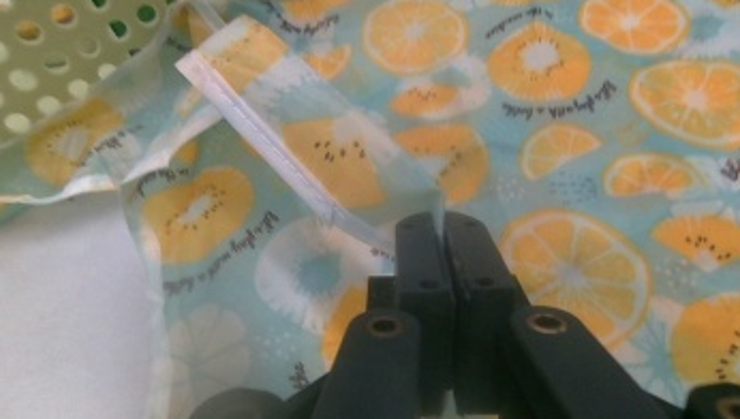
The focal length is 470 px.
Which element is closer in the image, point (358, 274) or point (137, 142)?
point (358, 274)

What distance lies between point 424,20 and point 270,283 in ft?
0.488

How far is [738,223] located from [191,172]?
7.48 inches

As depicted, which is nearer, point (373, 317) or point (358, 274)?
point (373, 317)

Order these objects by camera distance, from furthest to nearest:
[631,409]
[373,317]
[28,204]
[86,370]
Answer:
1. [28,204]
2. [86,370]
3. [373,317]
4. [631,409]

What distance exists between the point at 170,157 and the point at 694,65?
21.0 centimetres

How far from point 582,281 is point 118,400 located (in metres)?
0.152

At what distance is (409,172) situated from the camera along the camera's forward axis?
0.141 m

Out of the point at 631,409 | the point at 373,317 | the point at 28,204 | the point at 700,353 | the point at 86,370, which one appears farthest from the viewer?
the point at 28,204

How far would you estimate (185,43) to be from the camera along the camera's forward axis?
227mm

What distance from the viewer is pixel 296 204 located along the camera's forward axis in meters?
0.162

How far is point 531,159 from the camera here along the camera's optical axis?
0.554ft

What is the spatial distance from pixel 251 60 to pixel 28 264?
0.123 metres

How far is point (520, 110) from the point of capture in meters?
0.183

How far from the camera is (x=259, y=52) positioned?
0.168 metres

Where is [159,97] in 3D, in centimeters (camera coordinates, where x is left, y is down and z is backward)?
(9.7, -5.2, -22.1)

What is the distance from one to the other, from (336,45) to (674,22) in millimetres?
149

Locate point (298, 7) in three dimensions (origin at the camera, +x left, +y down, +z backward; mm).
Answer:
(36, -102, -240)

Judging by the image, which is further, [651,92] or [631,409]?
[651,92]

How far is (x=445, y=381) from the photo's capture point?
0.078m

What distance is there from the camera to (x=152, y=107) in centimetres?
21.8

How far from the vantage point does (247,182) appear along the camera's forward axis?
0.563 feet

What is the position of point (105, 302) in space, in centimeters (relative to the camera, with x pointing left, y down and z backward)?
(9.6, 3.4, -17.3)
